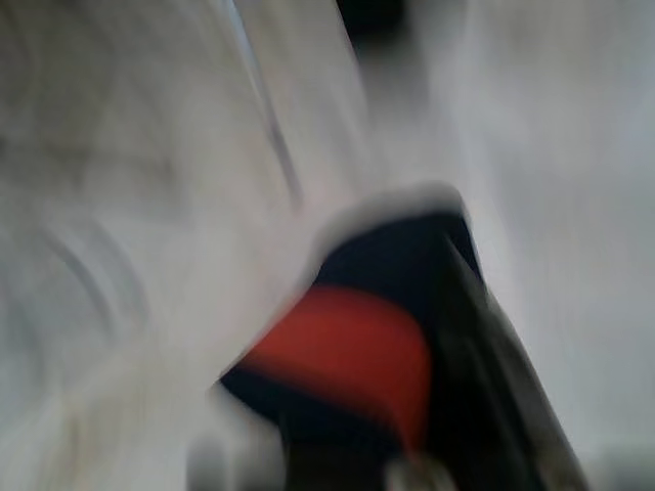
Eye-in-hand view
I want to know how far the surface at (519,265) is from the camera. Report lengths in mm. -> It's roughly 663 millimeters from the lens.
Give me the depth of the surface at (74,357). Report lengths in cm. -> Roughly 81.9 centimeters.
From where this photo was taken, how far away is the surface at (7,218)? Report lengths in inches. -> 37.4 inches.
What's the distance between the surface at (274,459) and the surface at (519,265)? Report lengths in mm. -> I'd say 662 millimeters.
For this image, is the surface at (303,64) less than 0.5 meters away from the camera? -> No
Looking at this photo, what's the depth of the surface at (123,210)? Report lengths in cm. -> It's 88.7 centimeters away.
